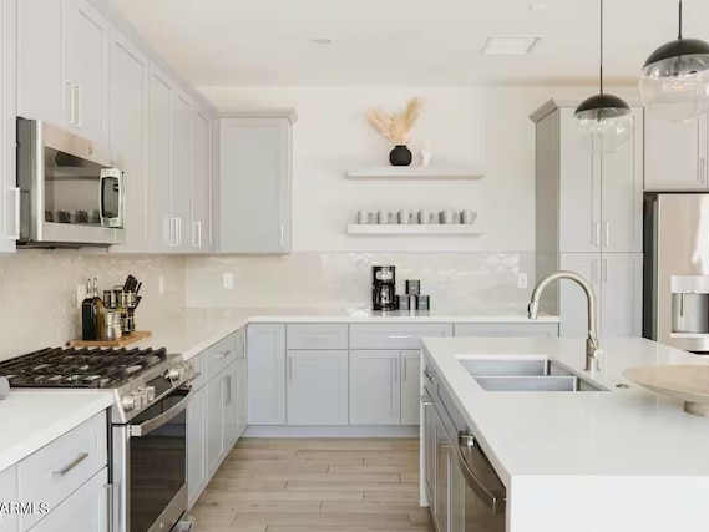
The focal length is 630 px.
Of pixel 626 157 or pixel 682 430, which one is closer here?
pixel 682 430

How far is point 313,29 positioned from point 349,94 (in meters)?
1.31

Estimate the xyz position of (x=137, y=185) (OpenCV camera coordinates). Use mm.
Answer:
(-1063, -397, 3093)

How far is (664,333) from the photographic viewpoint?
14.0 feet

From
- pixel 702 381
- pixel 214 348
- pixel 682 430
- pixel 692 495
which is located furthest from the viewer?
pixel 214 348

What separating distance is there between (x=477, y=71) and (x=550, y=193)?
1.03m

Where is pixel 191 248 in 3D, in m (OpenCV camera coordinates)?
(-1.06, -0.11, 4.11)

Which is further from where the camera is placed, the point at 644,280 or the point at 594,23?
the point at 644,280

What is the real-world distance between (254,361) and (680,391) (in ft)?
10.5

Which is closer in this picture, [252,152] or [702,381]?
[702,381]

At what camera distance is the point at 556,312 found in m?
4.45

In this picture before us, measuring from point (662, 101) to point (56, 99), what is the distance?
217 centimetres

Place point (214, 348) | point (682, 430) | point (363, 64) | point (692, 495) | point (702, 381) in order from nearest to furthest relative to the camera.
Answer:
point (692, 495) → point (682, 430) → point (702, 381) → point (214, 348) → point (363, 64)

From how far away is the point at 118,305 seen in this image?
3.34m

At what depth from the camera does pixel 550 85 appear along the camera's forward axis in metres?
4.89

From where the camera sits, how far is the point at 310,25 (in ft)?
12.0

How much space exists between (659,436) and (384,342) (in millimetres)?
2969

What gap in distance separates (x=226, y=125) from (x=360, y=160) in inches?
42.4

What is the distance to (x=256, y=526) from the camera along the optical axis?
3059mm

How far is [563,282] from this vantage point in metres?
4.43

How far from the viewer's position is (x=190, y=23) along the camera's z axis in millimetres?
3598

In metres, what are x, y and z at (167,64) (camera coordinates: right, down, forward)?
(-1.04, -1.12, 3.49)

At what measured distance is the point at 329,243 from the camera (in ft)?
16.5
